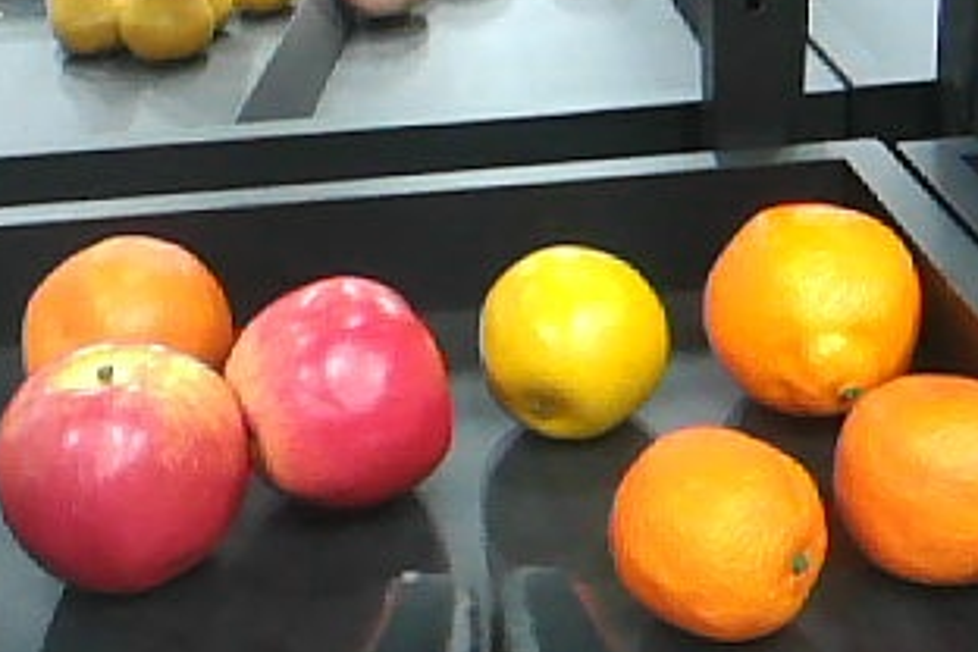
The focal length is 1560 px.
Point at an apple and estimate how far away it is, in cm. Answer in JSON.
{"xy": [120, 446], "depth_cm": 57.2}
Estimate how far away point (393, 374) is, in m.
0.609
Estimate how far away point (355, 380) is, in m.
0.604
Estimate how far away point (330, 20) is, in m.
1.296
